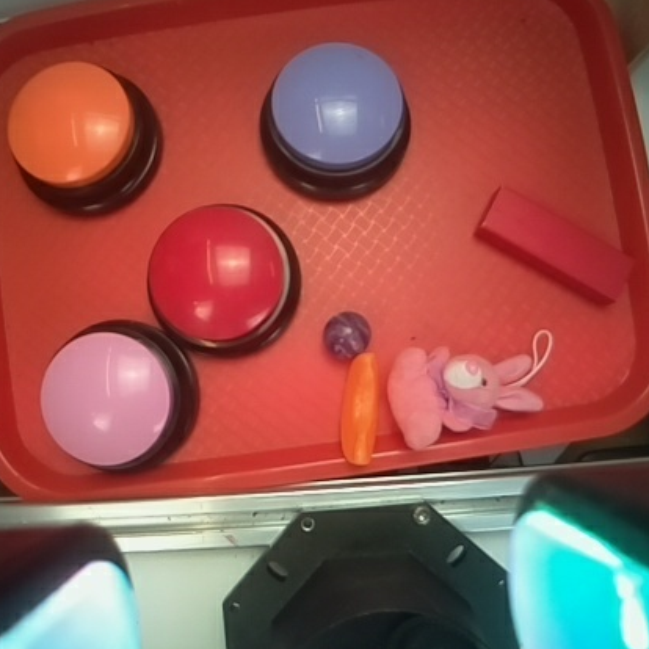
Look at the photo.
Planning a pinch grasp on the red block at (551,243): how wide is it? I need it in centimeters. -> 3.3 cm
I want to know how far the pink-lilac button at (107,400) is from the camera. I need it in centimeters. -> 26.3 cm
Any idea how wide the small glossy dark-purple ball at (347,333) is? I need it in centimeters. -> 2.5 cm
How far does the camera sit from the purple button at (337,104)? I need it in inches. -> 10.3 in
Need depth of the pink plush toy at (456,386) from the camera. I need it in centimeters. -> 27.1 cm
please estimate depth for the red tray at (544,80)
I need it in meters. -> 0.301 m
